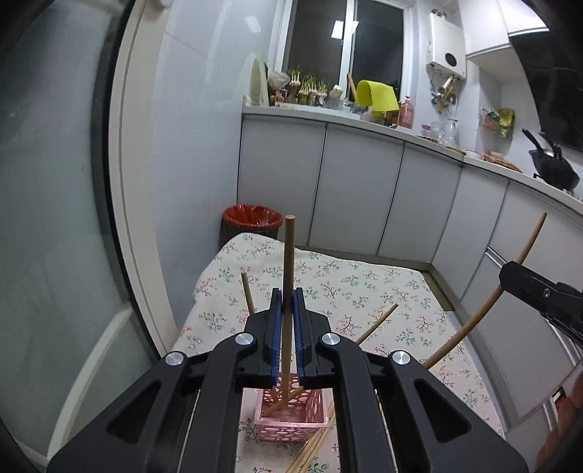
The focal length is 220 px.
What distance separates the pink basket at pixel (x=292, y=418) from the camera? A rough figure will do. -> Close to 25 cm.
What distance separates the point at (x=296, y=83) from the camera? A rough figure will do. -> Close to 131 cm.
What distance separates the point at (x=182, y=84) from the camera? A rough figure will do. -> Close to 41 cm.
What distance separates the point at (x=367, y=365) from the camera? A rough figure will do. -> Close to 6 cm.
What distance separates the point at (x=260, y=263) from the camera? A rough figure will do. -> Close to 56 cm.
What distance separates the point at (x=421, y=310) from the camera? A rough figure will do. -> Close to 48 cm.
